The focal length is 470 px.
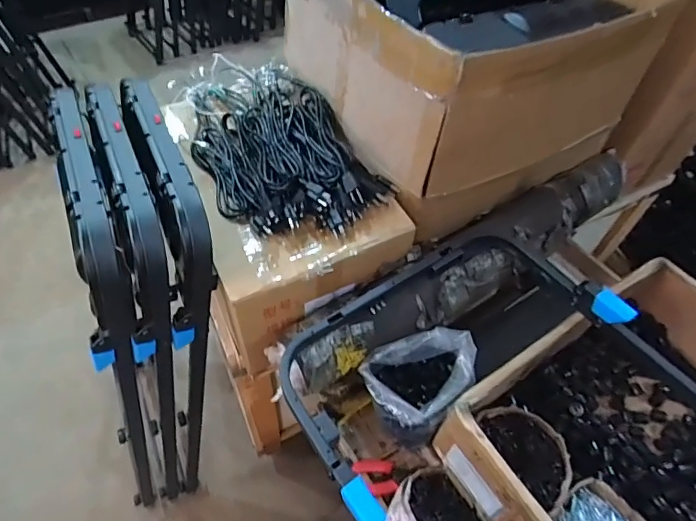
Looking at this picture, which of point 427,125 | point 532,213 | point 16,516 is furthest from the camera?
point 16,516

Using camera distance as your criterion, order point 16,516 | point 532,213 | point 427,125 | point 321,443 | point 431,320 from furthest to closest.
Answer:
1. point 16,516
2. point 532,213
3. point 431,320
4. point 427,125
5. point 321,443

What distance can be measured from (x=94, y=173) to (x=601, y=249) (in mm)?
1640

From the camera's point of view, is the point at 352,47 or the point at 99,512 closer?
the point at 352,47

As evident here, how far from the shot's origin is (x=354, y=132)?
0.91m

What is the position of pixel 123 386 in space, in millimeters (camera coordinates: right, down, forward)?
(-419, 233, 862)

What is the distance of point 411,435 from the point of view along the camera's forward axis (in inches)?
31.83

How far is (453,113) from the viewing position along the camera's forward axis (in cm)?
70.8

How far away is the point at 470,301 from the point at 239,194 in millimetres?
465

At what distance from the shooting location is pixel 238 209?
81.8 cm

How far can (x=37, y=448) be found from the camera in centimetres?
139.9

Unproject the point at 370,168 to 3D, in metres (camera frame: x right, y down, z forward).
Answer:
(0.042, -0.181, 0.902)

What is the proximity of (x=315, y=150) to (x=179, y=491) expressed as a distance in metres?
1.05

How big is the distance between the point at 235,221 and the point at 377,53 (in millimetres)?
371

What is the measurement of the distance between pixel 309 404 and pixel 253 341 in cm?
17.4

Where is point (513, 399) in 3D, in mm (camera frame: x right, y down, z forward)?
(294, 246, 874)

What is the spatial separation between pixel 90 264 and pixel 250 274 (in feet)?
0.74

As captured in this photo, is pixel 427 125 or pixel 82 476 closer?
pixel 427 125

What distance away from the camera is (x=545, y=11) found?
86.6 cm

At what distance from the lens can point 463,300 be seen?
864mm

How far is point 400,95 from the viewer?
765 mm

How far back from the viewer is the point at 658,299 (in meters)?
0.97

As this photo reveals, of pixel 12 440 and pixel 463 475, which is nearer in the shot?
pixel 463 475
